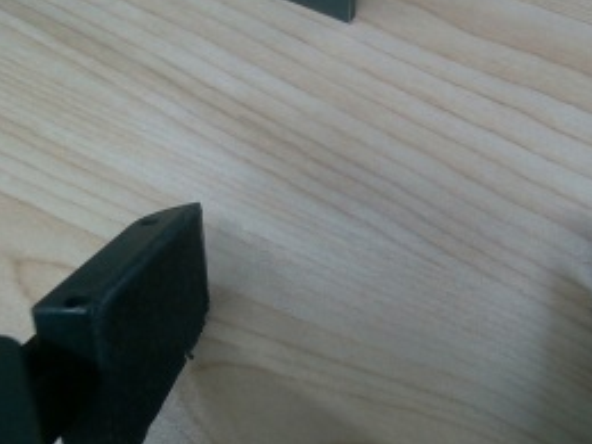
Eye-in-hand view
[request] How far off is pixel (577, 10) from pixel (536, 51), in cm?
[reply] The straight-line distance between pixel (536, 51) and pixel (577, 10) is 2.1 cm.
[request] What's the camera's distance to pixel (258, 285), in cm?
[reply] Pixel (258, 285) lies at roughly 10.5 cm from the camera.
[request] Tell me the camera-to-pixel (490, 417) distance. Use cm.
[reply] Along the camera's viewing axis, pixel (490, 417) is 8.8 cm out.
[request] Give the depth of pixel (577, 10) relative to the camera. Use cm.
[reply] Pixel (577, 10) has a depth from the camera of 13.0 cm.
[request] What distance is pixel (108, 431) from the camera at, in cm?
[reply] The estimated depth of pixel (108, 431) from the camera is 6.6 cm.
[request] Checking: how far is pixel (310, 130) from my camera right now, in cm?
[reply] In camera coordinates, pixel (310, 130) has a depth of 12.1 cm.
